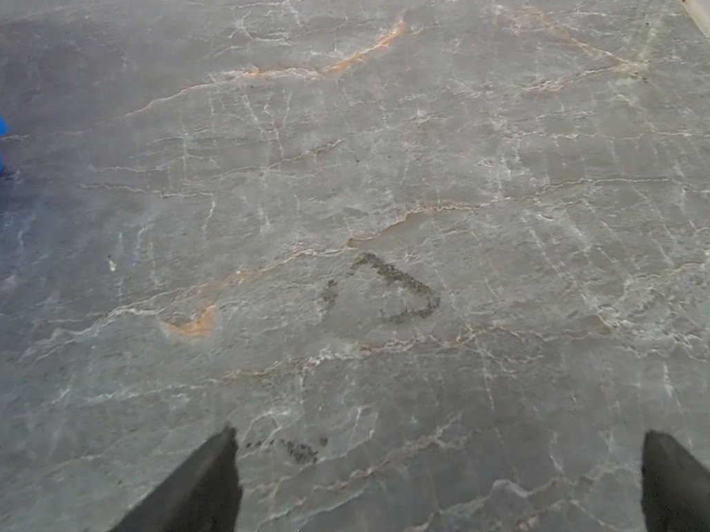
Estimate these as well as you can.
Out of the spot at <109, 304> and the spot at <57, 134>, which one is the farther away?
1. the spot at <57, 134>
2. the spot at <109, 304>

1. the spot at <57, 134>

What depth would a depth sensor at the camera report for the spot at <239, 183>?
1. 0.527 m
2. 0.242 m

2. 0.242 m

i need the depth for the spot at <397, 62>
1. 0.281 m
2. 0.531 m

1. 0.281 m

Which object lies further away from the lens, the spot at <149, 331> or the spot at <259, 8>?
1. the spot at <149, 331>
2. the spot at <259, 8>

2. the spot at <259, 8>

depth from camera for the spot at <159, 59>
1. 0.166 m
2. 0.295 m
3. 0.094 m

2. 0.295 m

